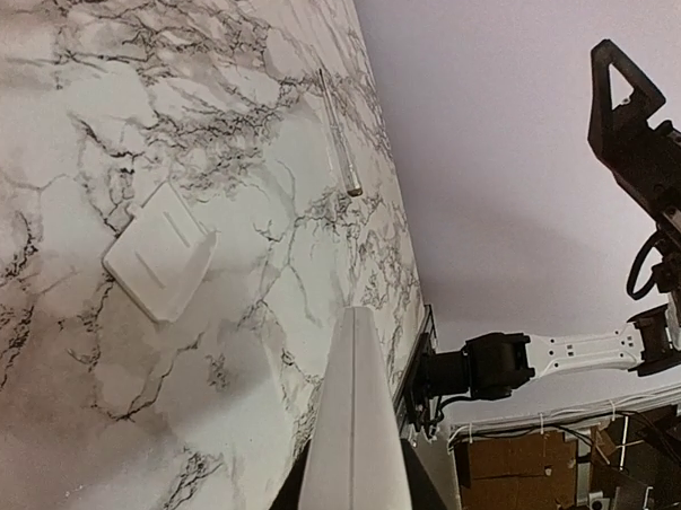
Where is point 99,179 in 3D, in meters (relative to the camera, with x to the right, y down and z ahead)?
(-0.083, -0.026, 0.112)

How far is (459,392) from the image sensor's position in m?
0.478

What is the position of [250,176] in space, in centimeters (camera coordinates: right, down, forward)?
(-5.0, -4.3, 20.5)

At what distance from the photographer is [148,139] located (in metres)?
0.136

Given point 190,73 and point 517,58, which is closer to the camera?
point 190,73

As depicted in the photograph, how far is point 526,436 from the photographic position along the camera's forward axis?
26.10 inches

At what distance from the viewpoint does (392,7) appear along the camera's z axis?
25.27 inches

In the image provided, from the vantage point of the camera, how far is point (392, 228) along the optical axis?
0.530 m

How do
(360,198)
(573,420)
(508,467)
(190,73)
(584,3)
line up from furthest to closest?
(508,467), (573,420), (584,3), (360,198), (190,73)

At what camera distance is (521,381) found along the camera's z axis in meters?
0.429

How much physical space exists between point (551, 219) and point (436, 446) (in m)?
0.445

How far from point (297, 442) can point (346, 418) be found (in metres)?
0.151

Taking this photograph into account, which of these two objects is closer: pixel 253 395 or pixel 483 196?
pixel 253 395

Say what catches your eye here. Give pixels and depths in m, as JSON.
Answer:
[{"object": "detached white back panel", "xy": [158, 249], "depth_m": 0.134}, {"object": "thin pale pen-like stick", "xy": [339, 137], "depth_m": 0.376}]

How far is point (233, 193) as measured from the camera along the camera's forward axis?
0.616 ft

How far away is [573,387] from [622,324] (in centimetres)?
16.6

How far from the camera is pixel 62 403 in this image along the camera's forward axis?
0.275 feet

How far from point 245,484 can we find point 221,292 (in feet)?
0.292
